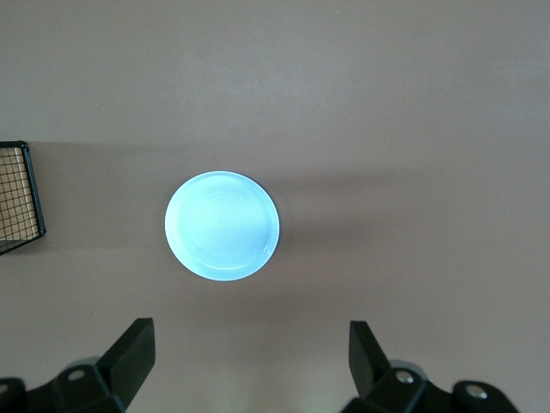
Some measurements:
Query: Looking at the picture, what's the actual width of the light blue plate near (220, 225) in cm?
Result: My estimate is 18.8 cm.
